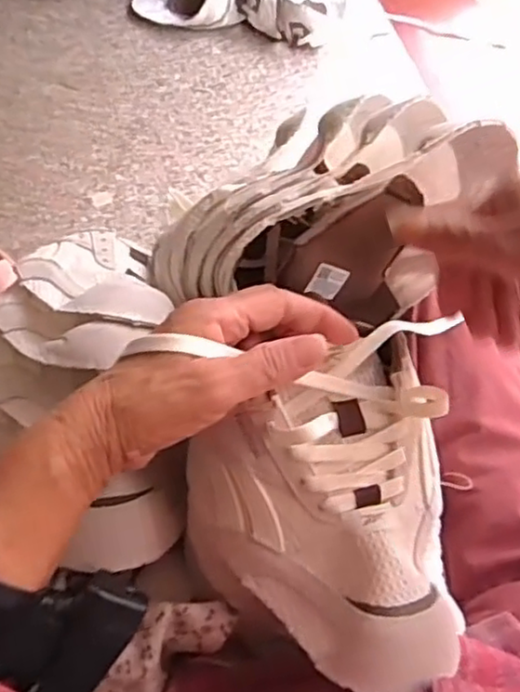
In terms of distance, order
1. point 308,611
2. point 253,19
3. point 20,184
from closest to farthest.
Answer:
point 308,611, point 20,184, point 253,19

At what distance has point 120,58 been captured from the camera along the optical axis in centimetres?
120.7

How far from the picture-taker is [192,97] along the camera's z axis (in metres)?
1.18

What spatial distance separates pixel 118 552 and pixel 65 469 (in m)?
0.10

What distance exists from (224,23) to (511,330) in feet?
3.66

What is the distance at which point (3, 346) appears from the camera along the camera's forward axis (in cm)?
43.8

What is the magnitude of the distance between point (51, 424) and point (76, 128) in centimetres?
94.6

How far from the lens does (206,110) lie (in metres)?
1.16

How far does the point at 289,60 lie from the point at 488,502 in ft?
3.43

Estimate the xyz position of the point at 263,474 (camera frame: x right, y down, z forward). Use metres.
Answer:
(0.002, 0.064, 0.342)

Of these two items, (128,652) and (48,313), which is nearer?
(128,652)

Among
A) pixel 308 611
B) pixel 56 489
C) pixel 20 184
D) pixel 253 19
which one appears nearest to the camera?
pixel 56 489

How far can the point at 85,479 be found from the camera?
0.30m

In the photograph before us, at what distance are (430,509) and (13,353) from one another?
0.28m

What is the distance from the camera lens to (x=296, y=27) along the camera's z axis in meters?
1.19

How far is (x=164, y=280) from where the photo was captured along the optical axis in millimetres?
484

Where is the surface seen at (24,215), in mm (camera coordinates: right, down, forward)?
(-367, -207, 1028)

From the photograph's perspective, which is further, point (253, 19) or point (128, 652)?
point (253, 19)

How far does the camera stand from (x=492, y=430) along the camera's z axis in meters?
0.43

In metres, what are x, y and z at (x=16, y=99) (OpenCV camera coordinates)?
(-0.424, -0.432, 1.131)

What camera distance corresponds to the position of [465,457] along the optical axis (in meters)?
0.43

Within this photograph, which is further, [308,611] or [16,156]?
[16,156]

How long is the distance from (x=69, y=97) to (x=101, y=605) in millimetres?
1046
